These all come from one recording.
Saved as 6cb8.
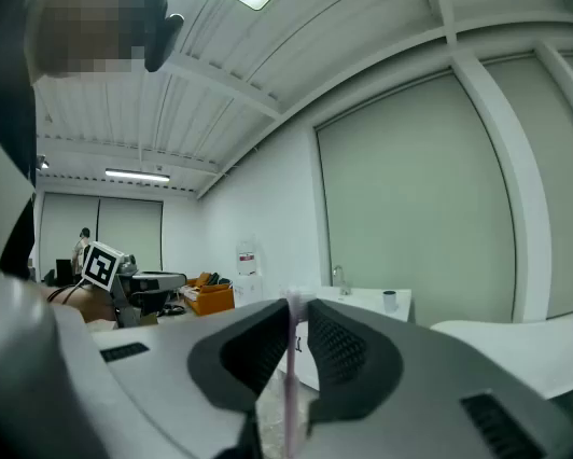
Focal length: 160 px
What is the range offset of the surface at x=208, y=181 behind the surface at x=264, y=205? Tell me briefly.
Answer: by 1.5 m
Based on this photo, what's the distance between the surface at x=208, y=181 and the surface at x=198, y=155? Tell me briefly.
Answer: ~1.1 m
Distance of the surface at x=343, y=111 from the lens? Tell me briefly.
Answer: Its depth is about 1.4 m.
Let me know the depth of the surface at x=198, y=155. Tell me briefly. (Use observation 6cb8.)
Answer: Looks like 2.6 m.
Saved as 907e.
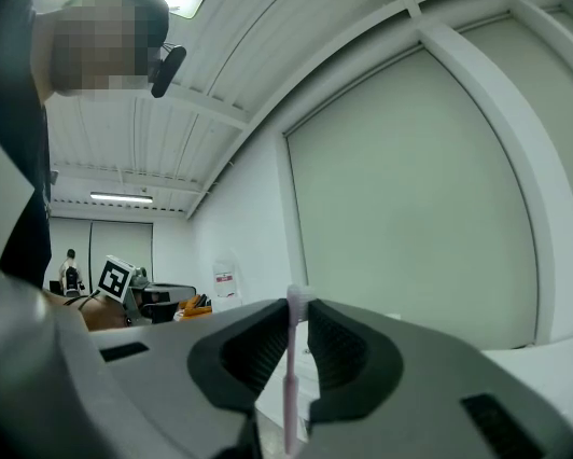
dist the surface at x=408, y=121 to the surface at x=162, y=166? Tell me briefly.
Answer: Looks like 3.2 m.
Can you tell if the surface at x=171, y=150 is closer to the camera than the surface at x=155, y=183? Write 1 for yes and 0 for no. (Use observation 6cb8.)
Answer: 1
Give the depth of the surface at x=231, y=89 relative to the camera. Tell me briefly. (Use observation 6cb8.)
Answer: It's 1.2 m away.
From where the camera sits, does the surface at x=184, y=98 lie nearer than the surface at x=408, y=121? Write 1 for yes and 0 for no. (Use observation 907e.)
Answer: 0
